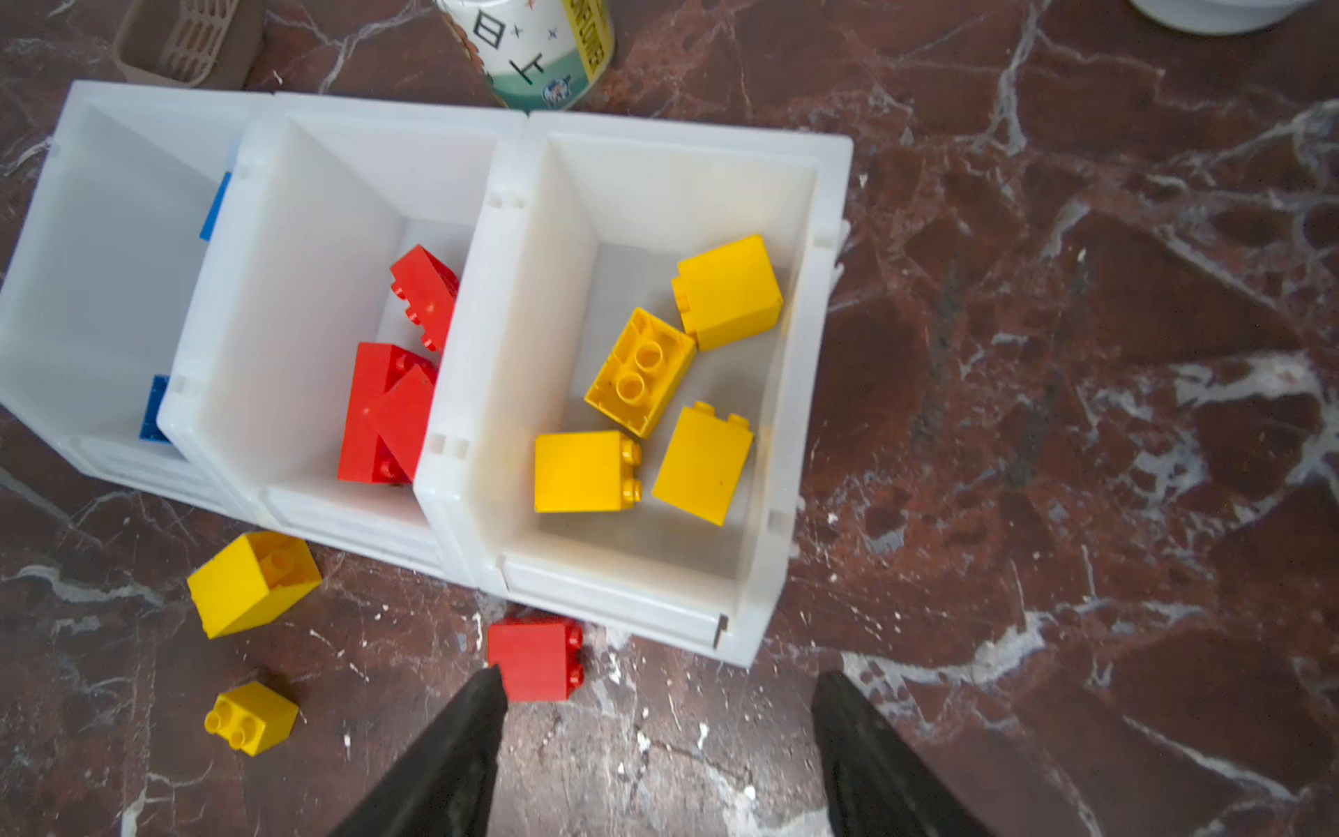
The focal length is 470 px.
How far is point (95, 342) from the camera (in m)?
0.246
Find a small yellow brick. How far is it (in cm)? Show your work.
Position in the image: (583, 463)
Endpoints: (535, 472), (633, 470)
Span in pixels = sqrt((633 - 535)**2 + (472 - 470)**2) = 98 px
Physical span ~ 4.3 cm
Depth = focal length * physical span / span in pixels = 470 * 4.3 / 98 = 20.6 cm
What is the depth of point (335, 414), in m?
0.254
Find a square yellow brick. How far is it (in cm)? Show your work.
Position in the image: (708, 446)
Endpoints: (686, 511), (719, 419)
Span in pixels = sqrt((719 - 686)**2 + (511 - 419)**2) = 98 px
Physical span ~ 3.8 cm
Depth = focal length * physical span / span in pixels = 470 * 3.8 / 98 = 18.2 cm
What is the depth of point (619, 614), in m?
0.194
